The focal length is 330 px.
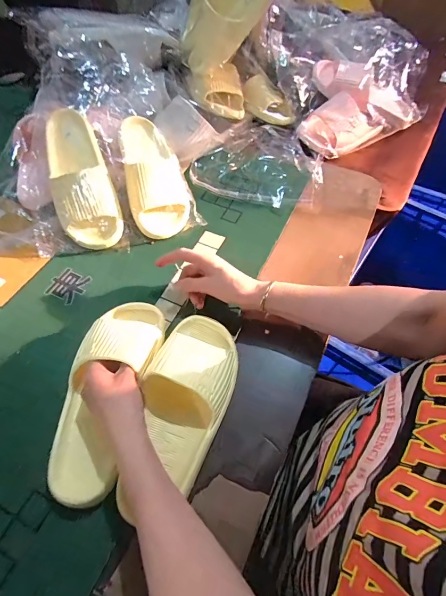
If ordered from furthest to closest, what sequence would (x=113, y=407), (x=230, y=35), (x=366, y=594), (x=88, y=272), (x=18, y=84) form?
(x=18, y=84)
(x=230, y=35)
(x=88, y=272)
(x=113, y=407)
(x=366, y=594)

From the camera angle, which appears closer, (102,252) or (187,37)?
(102,252)

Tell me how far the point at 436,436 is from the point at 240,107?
0.71 metres

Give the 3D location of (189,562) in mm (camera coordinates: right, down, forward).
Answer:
(-28, 217, 274)

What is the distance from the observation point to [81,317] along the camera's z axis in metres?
0.52

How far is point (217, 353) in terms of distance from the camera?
435 millimetres

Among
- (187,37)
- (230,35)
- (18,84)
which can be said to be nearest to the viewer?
(230,35)

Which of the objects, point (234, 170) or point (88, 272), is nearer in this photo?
point (88, 272)

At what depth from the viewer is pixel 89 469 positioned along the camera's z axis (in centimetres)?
37.7

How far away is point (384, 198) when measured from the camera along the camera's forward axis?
2.206 ft

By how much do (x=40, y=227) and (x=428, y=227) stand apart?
2.864 ft

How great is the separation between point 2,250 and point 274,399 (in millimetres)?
512

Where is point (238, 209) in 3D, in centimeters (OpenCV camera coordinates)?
(3.0, -16.6, 62.8)

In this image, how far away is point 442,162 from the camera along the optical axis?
1091mm

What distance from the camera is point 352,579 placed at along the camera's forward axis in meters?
0.20

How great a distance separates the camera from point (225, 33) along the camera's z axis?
63.1 cm

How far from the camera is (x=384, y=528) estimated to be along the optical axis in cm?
19.7

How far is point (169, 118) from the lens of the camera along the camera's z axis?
0.65m

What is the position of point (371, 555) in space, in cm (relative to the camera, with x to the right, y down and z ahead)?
(8.8, 15.1, 19.6)

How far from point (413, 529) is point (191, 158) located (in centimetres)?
66.6

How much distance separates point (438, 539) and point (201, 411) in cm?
28.5

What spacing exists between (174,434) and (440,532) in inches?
11.30

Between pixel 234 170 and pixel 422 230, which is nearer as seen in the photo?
pixel 234 170
